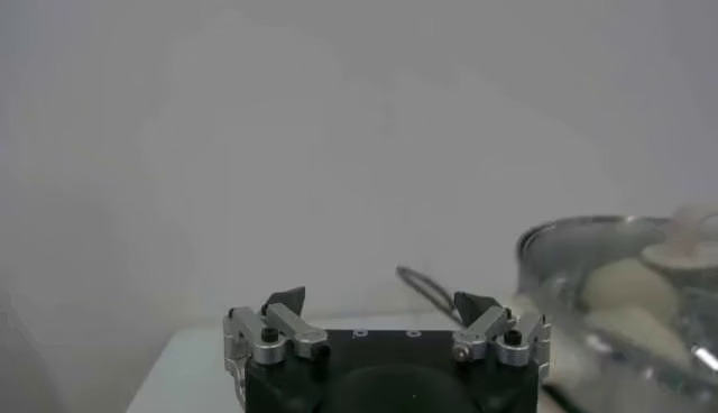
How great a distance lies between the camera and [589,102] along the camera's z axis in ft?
1.700

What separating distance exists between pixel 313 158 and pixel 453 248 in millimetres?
250

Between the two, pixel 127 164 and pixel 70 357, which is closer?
pixel 127 164

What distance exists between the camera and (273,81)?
0.441 m

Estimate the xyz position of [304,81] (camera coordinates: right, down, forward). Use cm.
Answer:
(-6.8, -15.3, 44.7)

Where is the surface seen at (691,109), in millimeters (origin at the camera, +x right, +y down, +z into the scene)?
(485, -144, 536)

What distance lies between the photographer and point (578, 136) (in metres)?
0.533

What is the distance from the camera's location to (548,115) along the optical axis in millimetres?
516

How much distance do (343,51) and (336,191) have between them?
175mm

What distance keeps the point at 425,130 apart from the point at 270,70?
0.687 ft

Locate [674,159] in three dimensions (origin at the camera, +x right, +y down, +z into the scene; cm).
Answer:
(48.6, -7.4, 56.5)

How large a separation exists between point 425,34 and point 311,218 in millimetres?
276

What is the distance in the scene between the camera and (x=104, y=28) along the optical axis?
0.398 meters

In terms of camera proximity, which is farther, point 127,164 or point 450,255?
point 450,255

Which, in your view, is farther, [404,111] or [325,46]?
[404,111]

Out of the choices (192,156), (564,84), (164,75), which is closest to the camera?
(164,75)

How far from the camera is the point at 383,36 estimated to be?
0.445 meters

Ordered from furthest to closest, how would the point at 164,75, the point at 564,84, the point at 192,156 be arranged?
1. the point at 564,84
2. the point at 192,156
3. the point at 164,75

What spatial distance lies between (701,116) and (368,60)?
504 millimetres

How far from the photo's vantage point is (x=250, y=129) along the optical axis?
455 millimetres

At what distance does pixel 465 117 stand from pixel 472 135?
0.028 m

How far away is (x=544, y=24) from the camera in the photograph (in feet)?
1.553

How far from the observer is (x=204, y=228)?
0.489 meters
